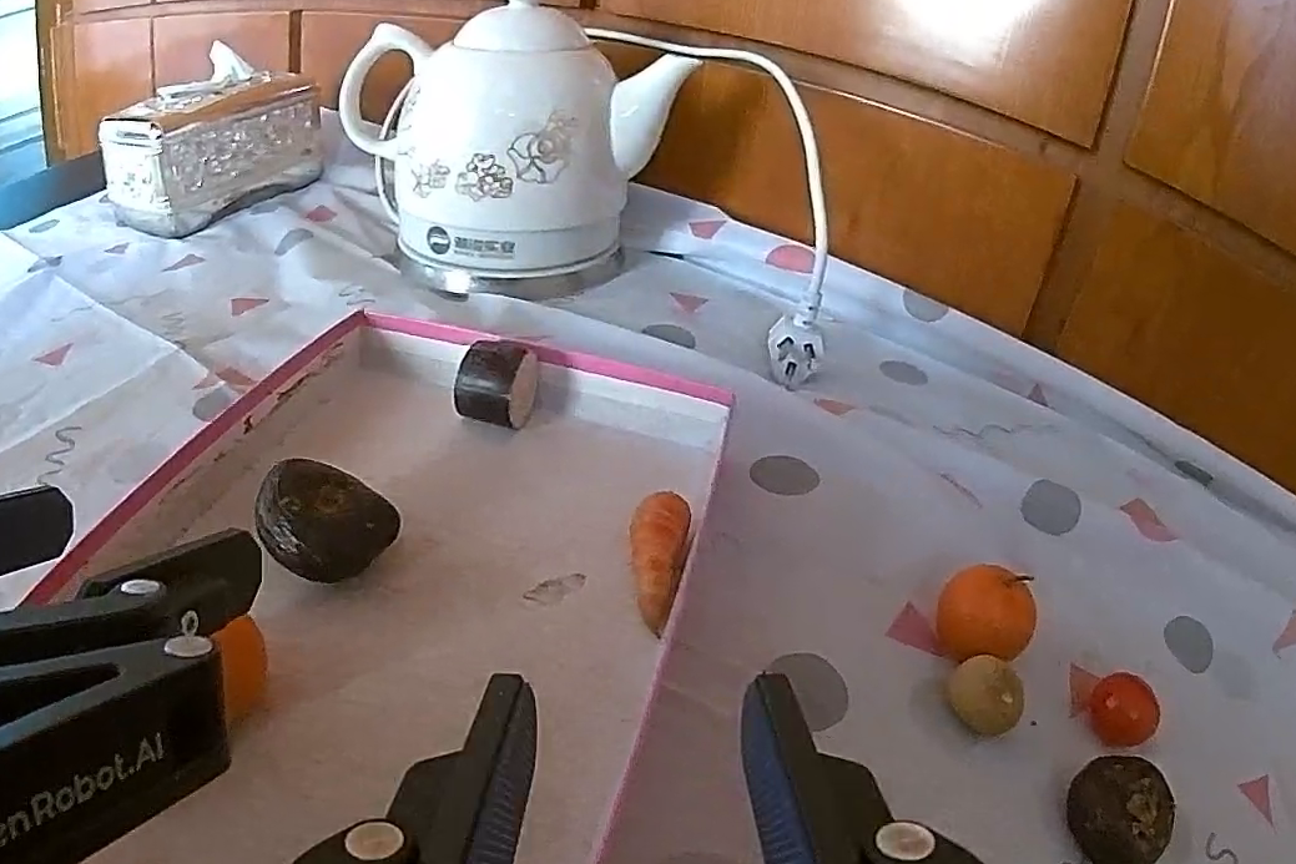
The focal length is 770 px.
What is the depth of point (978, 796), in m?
0.214
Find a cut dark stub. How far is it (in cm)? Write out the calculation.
Position in the image: (498, 377)
Edges: (488, 423), (505, 340)
Apparent span = √((505 - 488)² + (423 - 340)²) = 85 px
Physical span ≈ 3.5 cm
Distance = focal length × physical span / apparent span = 770 × 3.5 / 85 = 31.7 cm
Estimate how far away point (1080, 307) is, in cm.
41.9
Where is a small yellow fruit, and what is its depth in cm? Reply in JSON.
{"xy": [982, 691], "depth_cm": 22.9}
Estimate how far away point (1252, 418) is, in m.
0.377
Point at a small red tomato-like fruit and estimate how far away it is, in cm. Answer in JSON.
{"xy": [1121, 702], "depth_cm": 23.3}
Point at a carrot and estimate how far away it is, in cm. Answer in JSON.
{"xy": [656, 540], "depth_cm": 26.2}
